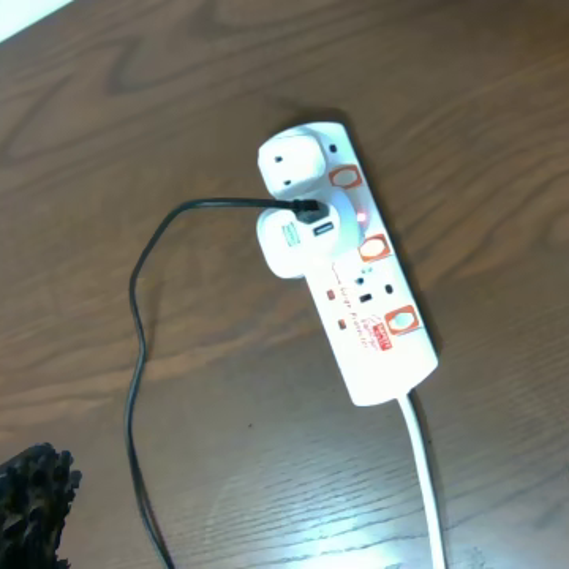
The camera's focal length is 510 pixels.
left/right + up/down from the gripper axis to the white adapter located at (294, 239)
0.6 cm to the left, 4.4 cm down.

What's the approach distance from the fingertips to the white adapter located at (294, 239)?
24.9 cm.

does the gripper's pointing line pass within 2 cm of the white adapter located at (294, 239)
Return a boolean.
False

